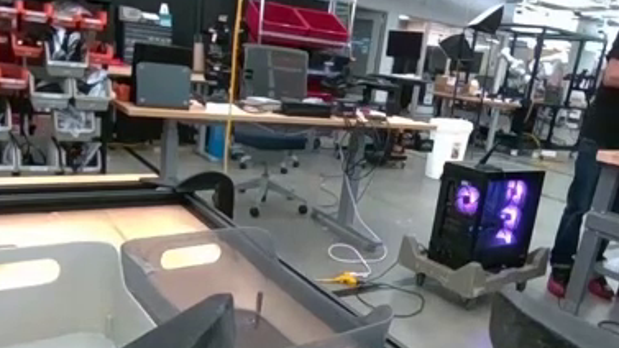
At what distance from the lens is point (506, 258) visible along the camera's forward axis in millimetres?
2378

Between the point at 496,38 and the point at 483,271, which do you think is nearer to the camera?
the point at 483,271

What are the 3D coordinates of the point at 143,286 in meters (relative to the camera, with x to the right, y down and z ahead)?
(-0.124, 0.084, 0.390)

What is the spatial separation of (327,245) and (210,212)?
82.35 inches

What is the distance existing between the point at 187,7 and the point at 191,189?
127.57 inches

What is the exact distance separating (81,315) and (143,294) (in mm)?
81

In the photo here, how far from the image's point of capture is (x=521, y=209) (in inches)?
92.65

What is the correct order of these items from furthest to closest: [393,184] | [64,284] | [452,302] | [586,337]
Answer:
[393,184] → [452,302] → [64,284] → [586,337]

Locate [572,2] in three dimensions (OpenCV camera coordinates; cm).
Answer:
(234.7, -152.3, 487.0)

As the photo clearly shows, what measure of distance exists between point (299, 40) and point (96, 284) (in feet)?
10.739

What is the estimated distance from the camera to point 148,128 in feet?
11.392

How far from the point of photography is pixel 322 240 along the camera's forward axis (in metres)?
2.872

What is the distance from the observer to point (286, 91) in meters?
2.998

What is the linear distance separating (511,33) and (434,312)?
3292 mm

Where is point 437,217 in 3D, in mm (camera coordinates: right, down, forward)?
(570, 197, 2362)

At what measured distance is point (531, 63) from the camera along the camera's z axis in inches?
181.52

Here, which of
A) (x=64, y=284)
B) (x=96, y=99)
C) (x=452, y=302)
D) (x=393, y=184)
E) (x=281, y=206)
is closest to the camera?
(x=64, y=284)

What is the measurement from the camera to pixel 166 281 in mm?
462

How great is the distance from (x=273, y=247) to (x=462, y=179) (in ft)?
6.160

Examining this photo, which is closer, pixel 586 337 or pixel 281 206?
pixel 586 337

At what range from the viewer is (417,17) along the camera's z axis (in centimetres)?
506.7

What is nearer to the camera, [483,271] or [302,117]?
[483,271]

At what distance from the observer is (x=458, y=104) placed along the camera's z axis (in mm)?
4591
